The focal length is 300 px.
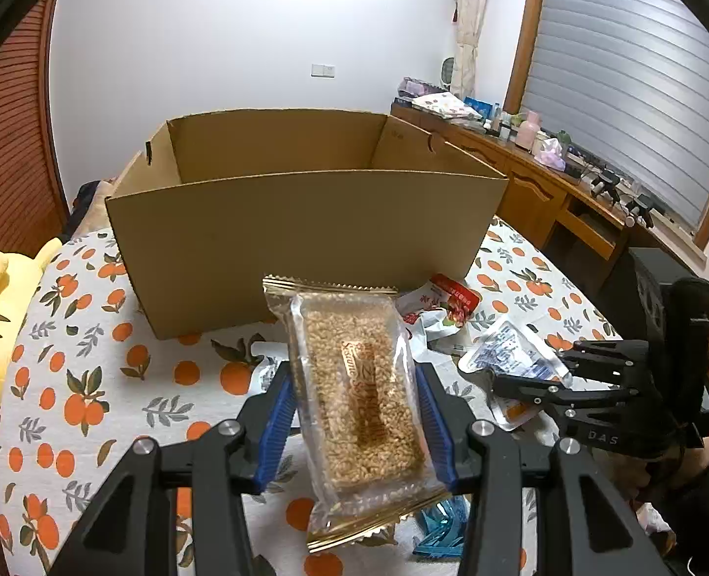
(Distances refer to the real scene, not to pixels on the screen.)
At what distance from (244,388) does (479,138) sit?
171.4 centimetres

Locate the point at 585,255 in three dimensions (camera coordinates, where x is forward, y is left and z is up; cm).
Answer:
(110.9, -108.1, 15.5)

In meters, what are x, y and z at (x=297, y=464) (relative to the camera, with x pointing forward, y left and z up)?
(0.156, 0.034, -0.105)

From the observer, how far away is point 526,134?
4.487 feet

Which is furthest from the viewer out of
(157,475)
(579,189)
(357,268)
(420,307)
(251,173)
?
(579,189)

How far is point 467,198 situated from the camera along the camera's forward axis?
229 mm

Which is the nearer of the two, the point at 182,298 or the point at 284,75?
the point at 182,298

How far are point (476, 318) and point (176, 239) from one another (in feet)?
0.849

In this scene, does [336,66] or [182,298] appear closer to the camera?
[182,298]

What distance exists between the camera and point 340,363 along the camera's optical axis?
105mm

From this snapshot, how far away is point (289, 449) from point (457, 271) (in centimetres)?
23.3

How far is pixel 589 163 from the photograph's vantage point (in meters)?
1.177

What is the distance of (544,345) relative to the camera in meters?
0.203

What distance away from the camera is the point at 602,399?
0.132m

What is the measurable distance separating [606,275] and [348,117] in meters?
0.870

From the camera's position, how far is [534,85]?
1360mm

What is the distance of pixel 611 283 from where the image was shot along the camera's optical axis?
2.210 ft

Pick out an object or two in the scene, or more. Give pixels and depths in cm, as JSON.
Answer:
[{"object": "open cardboard box", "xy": [307, 231], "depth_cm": 19.2}]
